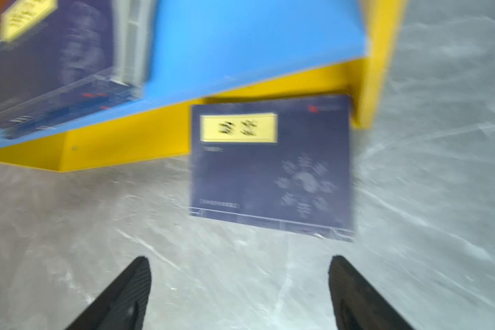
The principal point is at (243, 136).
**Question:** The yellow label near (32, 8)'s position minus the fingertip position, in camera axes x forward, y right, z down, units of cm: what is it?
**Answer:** 12.7, -19.4, -16.2

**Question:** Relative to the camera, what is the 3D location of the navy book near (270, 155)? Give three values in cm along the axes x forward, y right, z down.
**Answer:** 25.7, 3.5, 2.2

